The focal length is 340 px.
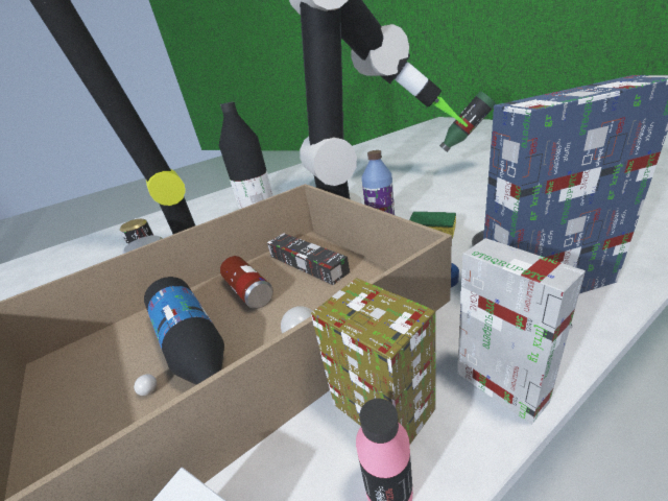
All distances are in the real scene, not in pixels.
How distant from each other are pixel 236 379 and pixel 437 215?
54.3 centimetres

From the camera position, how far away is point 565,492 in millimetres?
806

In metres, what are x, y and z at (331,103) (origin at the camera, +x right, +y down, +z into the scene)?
(-0.006, -0.319, 0.729)

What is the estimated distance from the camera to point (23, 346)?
0.551 m

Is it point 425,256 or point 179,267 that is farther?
point 179,267

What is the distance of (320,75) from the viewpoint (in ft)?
2.299

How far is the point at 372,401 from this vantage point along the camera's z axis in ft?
0.902

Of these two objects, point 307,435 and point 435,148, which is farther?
point 435,148

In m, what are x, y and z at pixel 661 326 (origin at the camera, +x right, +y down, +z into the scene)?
(1.137, 0.263, 1.165)

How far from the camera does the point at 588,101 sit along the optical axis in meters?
0.357

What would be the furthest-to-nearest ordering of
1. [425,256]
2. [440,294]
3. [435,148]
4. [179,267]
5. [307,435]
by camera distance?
[435,148], [179,267], [440,294], [425,256], [307,435]

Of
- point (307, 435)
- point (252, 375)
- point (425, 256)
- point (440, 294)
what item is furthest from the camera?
point (440, 294)

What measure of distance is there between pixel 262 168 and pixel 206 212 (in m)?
0.387

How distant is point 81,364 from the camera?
0.540 metres

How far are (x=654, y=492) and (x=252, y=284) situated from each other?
3.413 feet

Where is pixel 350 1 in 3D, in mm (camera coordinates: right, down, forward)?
(33, -508, 684)

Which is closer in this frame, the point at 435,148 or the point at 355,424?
the point at 355,424

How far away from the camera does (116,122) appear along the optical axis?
65.4 centimetres

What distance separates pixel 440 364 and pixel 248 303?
12.58 inches

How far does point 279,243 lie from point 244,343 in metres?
0.247

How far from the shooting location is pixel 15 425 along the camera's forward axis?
0.454 meters

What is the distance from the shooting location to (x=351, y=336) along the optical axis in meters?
0.300

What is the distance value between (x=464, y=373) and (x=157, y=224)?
0.968 m
